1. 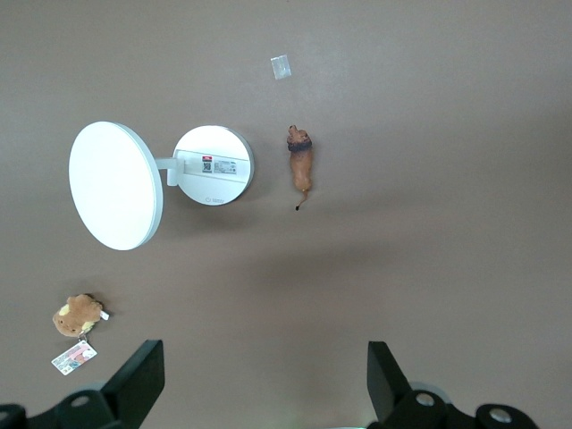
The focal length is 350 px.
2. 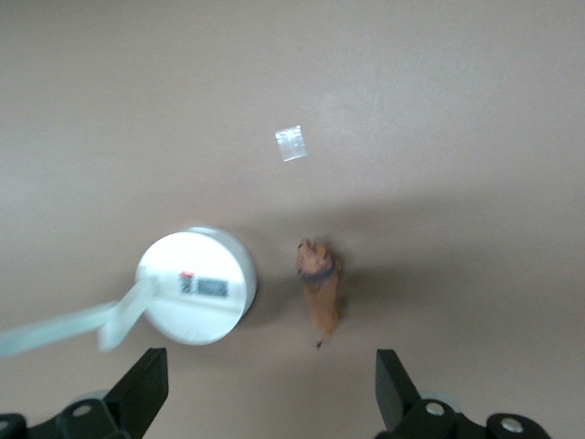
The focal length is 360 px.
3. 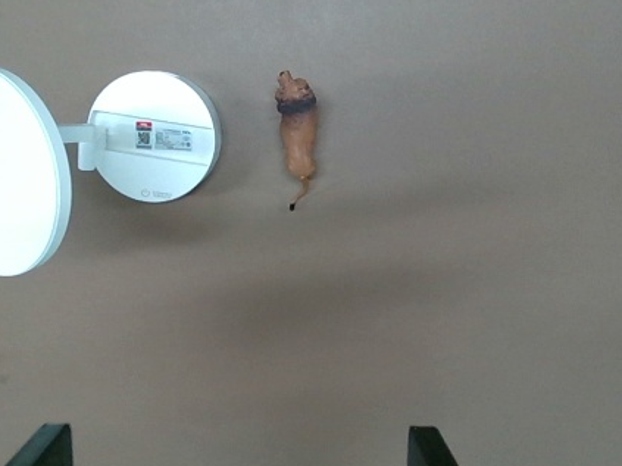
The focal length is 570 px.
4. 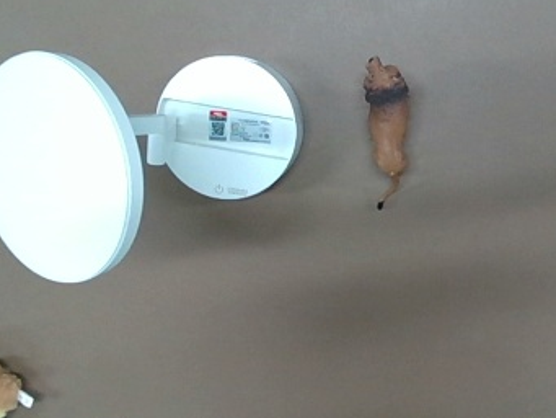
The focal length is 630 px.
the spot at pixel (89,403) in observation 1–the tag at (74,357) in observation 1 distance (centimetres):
66.7
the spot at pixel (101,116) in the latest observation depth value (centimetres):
30.9
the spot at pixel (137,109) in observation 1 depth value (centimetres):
52.6
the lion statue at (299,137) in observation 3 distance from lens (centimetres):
48.4
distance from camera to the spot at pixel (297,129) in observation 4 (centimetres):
51.6
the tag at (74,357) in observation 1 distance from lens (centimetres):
63.9
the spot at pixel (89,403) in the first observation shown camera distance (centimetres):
10.3
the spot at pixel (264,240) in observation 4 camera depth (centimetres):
57.1
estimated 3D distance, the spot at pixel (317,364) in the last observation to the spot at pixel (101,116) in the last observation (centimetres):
35.8
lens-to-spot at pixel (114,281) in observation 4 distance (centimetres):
60.7
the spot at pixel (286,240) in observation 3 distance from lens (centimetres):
55.6
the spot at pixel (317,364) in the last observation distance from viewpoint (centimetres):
58.9
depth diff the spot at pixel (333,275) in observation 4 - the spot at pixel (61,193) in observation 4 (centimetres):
23.2
